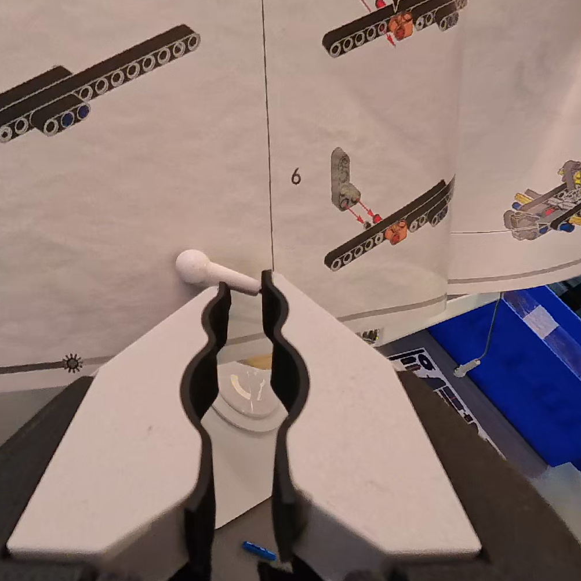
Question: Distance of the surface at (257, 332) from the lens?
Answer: Roughly 15.9 centimetres from the viewpoint.

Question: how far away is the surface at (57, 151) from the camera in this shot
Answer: Around 12.5 centimetres.

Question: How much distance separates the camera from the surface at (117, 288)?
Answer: Its depth is about 13.6 centimetres.

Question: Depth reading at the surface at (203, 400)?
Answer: About 10.3 centimetres.

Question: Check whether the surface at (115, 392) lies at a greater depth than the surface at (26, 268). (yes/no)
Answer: No.

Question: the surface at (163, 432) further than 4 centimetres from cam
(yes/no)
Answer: Yes.

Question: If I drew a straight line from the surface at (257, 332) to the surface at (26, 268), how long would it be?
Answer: ~7.4 centimetres

